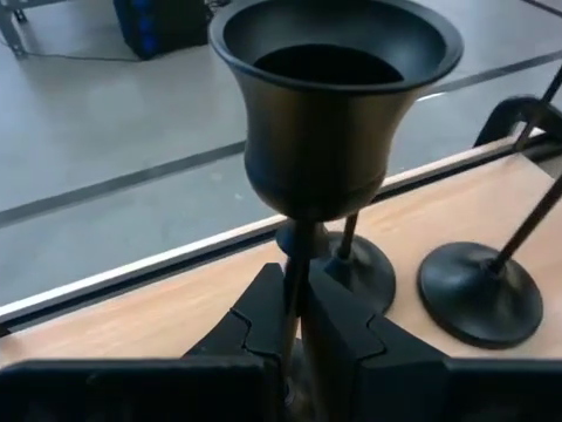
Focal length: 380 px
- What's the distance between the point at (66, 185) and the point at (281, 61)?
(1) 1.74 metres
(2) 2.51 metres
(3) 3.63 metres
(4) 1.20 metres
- 1
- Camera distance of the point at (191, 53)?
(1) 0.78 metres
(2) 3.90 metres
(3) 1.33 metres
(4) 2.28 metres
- 4
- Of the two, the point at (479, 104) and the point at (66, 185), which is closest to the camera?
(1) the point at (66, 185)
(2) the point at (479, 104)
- 1
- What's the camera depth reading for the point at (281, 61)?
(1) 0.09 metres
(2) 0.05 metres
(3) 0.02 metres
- 1
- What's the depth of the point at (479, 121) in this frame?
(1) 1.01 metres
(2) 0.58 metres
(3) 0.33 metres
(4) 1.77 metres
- 4
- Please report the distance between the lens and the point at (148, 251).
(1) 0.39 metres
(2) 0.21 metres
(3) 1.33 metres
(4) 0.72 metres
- 3
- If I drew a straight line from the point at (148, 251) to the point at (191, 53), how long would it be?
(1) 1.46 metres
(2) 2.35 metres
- 1
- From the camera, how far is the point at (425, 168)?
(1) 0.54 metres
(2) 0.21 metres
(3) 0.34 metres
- 3
